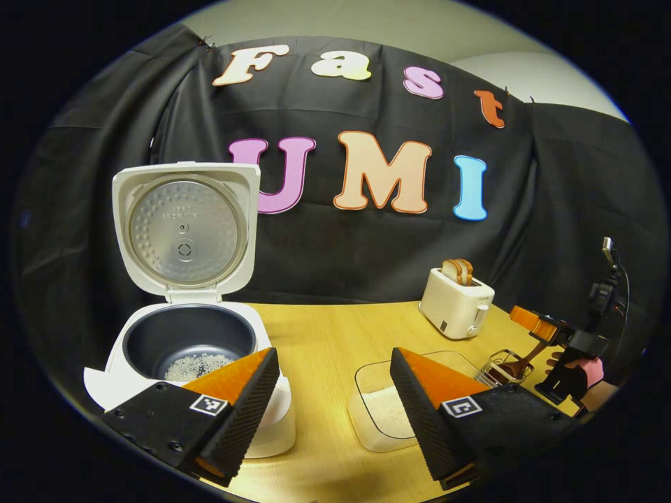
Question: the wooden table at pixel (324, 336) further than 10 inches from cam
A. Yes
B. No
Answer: A. Yes

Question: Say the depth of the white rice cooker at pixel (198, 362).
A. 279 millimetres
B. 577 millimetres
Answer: A. 279 millimetres

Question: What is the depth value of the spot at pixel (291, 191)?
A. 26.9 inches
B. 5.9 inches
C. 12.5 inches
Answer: A. 26.9 inches

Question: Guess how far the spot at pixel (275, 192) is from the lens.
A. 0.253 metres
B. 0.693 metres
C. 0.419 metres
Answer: B. 0.693 metres

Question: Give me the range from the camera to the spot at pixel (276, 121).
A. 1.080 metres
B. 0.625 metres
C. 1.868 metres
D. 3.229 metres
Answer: B. 0.625 metres

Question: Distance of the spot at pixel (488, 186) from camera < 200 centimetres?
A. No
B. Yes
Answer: B. Yes

